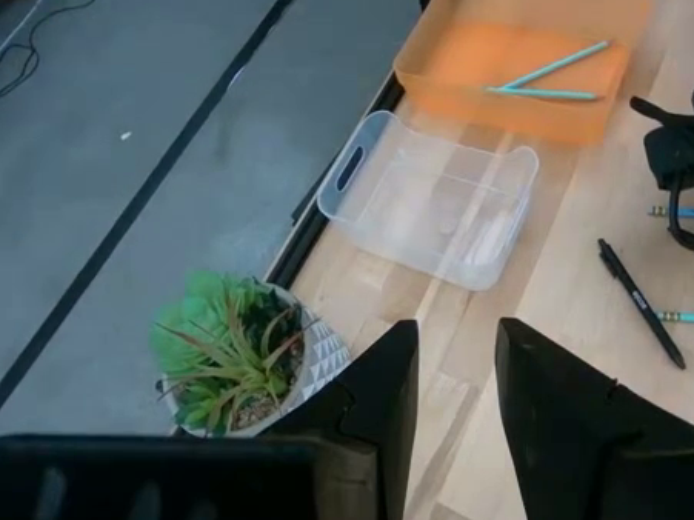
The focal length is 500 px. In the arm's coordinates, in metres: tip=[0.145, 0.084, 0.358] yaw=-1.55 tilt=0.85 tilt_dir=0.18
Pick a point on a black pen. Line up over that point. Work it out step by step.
Black pen: pixel (610, 257)
Where the gripper would land: (502, 477)
Offset right in the picture ≈ 0.122 m
Offset up in the picture ≈ 0.200 m
Picture right, in the arm's axes = (cos(yaw), sin(yaw)) = (cos(-1.55), sin(-1.55)) = (0.021, -1.000)
Picture up, in the arm's axes = (-sin(yaw), cos(yaw)) = (1.000, 0.021)
Move = offset right × picture right + offset up × picture up = 0.122 × (0.021, -1.000) + 0.200 × (1.000, 0.021) = (0.203, -0.118) m
Target = tip + move = (0.145, 0.084) + (0.203, -0.118) = (0.348, -0.034) m
Distance to move = √(0.203² + (-0.118)²) = 0.235 m
Lined up to begin with (within 0.02 m)? 0.235 ≥ 0.02, so no
